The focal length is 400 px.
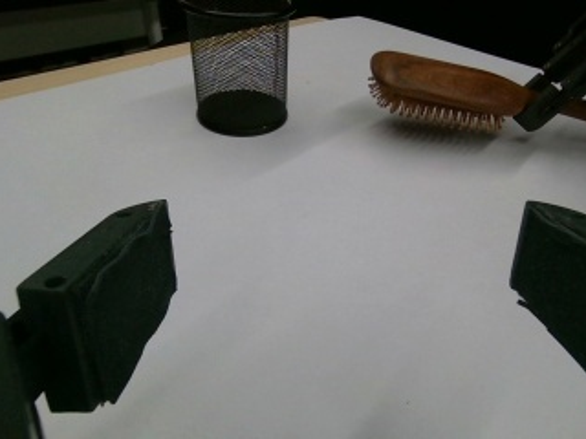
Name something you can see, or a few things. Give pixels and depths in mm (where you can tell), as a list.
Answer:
- mesh cup [238,63]
- brush [444,86]: 321 mm

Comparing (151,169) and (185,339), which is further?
(151,169)

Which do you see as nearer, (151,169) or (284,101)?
(151,169)

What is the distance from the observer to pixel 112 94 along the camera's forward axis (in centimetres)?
39.7

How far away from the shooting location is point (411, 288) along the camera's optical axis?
0.737 feet

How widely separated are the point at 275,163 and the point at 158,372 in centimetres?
18.2

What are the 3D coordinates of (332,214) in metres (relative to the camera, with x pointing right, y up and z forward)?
(0.027, 0.003, 0.272)

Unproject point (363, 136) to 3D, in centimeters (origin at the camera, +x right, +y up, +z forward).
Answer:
(6.4, 7.5, 35.7)

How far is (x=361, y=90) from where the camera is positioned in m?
0.434

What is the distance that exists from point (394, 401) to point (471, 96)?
258mm

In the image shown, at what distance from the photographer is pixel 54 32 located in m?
1.504

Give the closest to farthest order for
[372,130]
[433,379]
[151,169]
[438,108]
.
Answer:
[433,379] < [151,169] < [438,108] < [372,130]

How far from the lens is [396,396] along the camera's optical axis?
0.580 ft

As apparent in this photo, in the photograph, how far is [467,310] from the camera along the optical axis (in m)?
0.214

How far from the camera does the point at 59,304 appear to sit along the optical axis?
63 mm

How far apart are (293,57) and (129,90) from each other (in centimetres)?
20.4

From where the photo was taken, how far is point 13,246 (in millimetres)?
238

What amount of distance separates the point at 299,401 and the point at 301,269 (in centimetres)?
7.8
